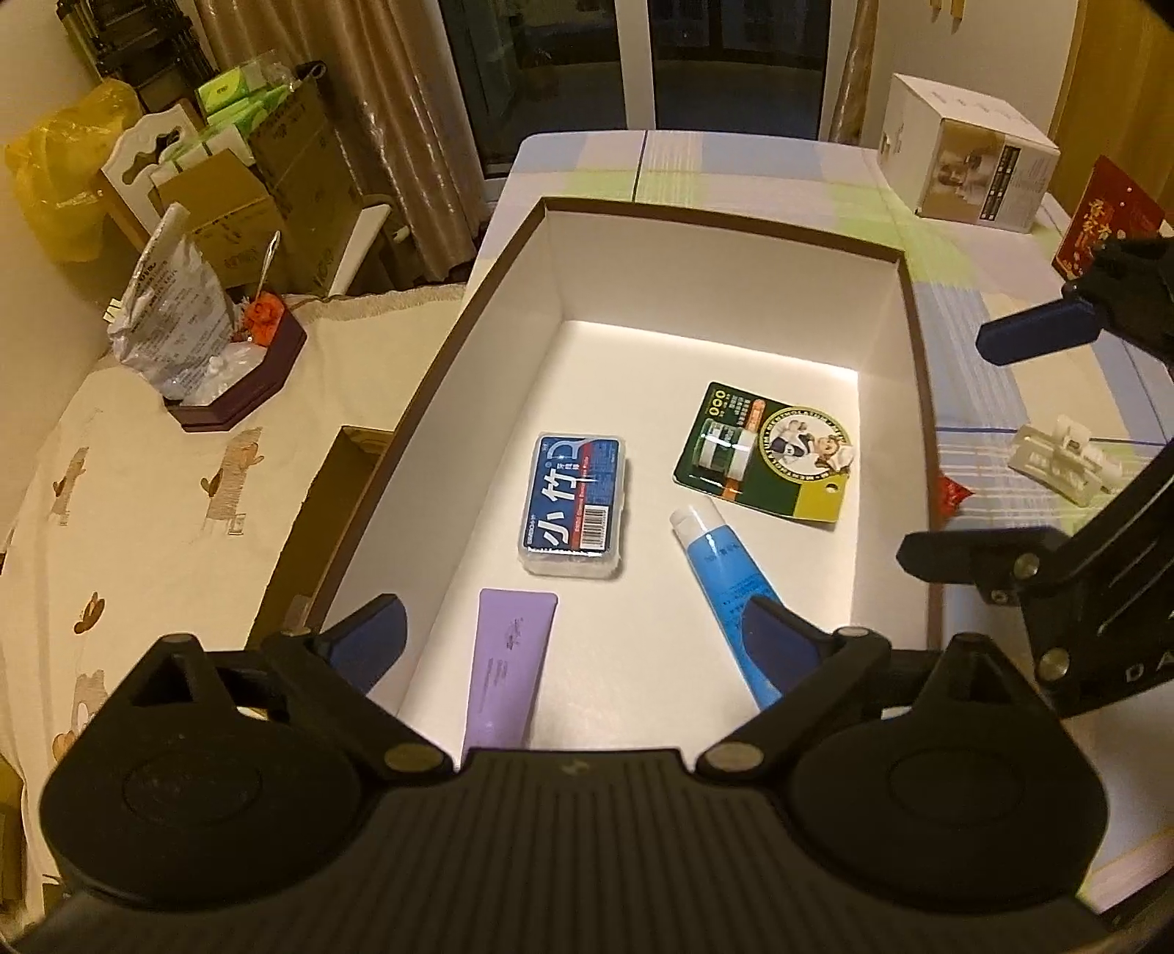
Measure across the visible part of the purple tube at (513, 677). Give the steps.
Actual span ≈ 3.8 cm
Endpoints: (471, 673), (540, 681)
Apparent span = √((540 - 471)² + (681 - 673)²) = 69 px
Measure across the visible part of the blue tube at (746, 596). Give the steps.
Actual span ≈ 3.7 cm
Endpoints: (712, 613), (771, 585)
Apparent span = √((771 - 712)² + (613 - 585)²) = 65 px
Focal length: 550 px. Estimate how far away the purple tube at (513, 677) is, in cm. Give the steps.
Depth = focal length × actual span / apparent span = 550 × 3.8 / 69 = 30.3 cm
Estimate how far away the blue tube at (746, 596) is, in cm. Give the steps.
Depth = focal length × actual span / apparent span = 550 × 3.7 / 65 = 31.3 cm
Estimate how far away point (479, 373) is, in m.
0.317
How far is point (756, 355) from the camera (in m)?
0.399
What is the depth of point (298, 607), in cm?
52.8
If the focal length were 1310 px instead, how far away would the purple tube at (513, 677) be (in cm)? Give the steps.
Depth = focal length × actual span / apparent span = 1310 × 3.8 / 69 = 72.1 cm
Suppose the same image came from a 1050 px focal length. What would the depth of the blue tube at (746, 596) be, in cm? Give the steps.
Depth = focal length × actual span / apparent span = 1050 × 3.7 / 65 = 59.8 cm
